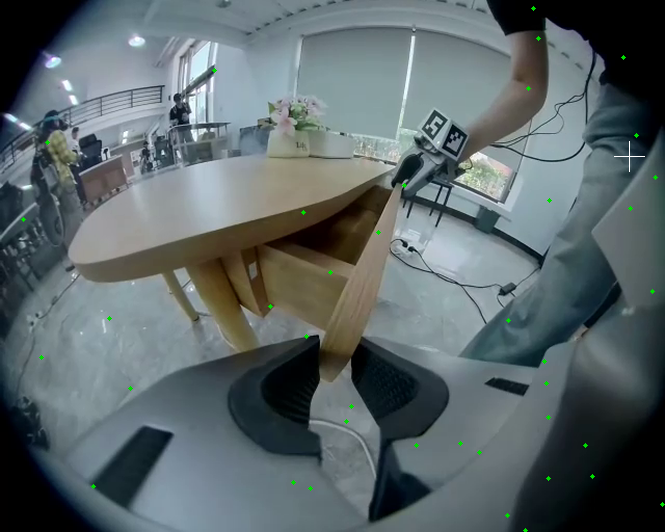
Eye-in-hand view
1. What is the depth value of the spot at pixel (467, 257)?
100.3 cm
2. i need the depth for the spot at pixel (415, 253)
93.1 cm
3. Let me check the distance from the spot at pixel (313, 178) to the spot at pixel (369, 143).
253.4 cm
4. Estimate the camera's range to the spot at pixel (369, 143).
198.9 cm
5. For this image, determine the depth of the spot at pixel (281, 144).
35.0 cm
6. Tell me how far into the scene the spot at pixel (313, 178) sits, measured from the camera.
16.5 cm
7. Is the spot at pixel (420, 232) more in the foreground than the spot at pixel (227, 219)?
no
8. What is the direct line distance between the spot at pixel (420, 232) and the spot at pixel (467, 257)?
43.2 cm
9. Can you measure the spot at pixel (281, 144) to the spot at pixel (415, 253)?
91.7 cm
